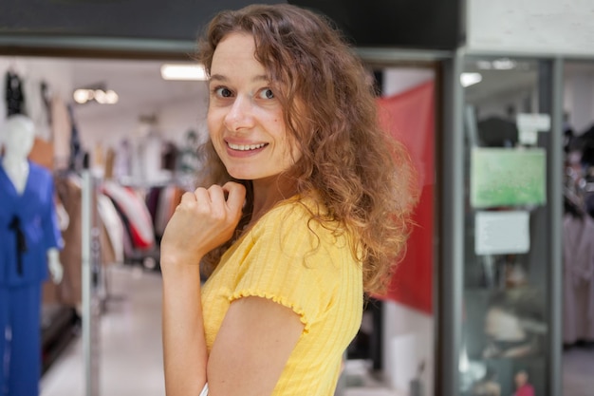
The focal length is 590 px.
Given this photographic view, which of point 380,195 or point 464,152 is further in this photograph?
point 464,152

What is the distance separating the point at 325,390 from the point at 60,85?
4.22 m

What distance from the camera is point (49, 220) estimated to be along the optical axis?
3.33 m

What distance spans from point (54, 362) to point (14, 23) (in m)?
3.13

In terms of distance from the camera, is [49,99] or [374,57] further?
[49,99]

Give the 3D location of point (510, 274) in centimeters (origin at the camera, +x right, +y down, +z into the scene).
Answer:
(106, 38, 293)

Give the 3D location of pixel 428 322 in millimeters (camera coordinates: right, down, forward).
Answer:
(742, 702, 3322)

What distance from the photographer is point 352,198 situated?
3.24 ft

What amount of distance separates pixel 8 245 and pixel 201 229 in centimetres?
240

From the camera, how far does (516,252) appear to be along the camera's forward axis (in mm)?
2910

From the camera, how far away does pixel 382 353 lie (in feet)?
13.6

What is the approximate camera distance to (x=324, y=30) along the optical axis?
40.4 inches

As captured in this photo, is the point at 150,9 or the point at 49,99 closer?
the point at 150,9

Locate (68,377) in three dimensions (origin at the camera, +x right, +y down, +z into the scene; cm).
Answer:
(-160, 125, 411)

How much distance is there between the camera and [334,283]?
90cm

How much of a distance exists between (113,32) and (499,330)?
225cm

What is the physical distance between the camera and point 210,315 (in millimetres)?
961

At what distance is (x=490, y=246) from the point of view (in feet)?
9.36

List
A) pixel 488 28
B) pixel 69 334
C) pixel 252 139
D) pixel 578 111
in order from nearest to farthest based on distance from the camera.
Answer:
pixel 252 139, pixel 488 28, pixel 578 111, pixel 69 334

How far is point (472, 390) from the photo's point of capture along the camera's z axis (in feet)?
9.39

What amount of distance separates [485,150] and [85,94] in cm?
426

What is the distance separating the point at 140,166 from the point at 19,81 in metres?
4.10

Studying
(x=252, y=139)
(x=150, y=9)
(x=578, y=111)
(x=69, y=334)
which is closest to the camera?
(x=252, y=139)
